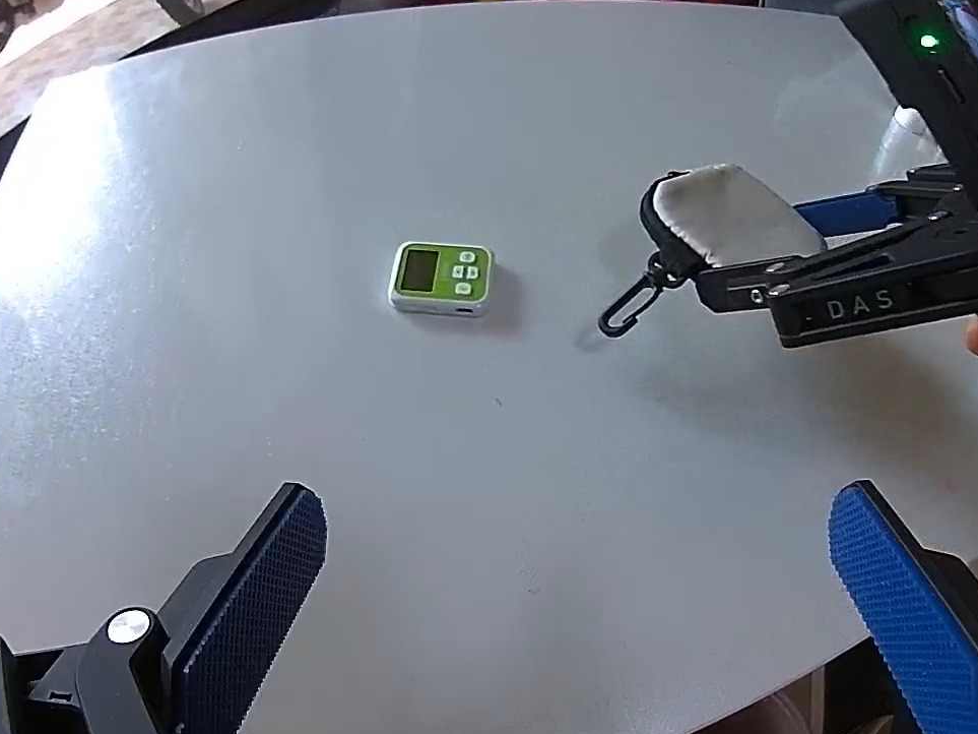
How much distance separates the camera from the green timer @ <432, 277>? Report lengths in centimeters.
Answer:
28.2 centimeters
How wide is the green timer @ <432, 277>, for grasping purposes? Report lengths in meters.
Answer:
0.046 meters
